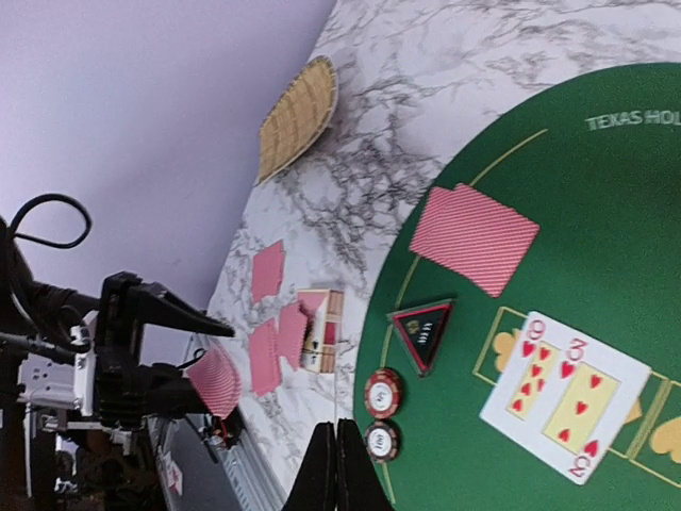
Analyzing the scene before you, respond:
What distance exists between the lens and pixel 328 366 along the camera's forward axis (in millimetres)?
377

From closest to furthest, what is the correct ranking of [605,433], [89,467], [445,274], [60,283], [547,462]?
[605,433] < [547,462] < [445,274] < [60,283] < [89,467]

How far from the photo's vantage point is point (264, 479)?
44.3cm

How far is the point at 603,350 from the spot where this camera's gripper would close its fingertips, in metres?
0.194

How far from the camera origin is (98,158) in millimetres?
521

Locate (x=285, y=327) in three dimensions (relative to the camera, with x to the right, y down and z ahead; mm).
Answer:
(-57, 92, 444)

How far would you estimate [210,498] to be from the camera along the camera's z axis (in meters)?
0.566

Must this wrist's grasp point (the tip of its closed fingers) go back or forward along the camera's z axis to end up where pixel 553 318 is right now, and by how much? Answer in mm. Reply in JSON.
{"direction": "forward", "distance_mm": 123}

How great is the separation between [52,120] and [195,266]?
398mm

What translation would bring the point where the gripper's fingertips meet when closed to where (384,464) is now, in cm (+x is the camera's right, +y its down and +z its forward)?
(4.8, 14.2, 20.2)

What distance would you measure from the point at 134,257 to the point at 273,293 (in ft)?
1.051

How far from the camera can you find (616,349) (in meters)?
0.176

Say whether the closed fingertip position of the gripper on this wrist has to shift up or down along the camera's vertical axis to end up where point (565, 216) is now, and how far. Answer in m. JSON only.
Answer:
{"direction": "up", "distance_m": 0.078}

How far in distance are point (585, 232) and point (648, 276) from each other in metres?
0.055

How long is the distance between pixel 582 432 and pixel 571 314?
8.0 cm

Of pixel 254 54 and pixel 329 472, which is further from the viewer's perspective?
pixel 254 54

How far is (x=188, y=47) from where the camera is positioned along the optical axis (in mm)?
520

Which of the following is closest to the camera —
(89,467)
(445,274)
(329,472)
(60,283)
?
(329,472)

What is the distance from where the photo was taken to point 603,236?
0.649 ft

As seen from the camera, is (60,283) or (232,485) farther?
(60,283)

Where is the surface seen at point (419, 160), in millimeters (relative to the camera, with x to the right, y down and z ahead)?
(88, -92, 351)

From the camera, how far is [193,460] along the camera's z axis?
0.655 meters

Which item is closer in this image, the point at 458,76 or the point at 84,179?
the point at 458,76

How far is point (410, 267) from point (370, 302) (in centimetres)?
5.7

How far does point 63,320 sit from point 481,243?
0.324 m

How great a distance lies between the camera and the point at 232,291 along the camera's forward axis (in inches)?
25.05

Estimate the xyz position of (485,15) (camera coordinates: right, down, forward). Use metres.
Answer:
(0.164, -0.252, 0.309)
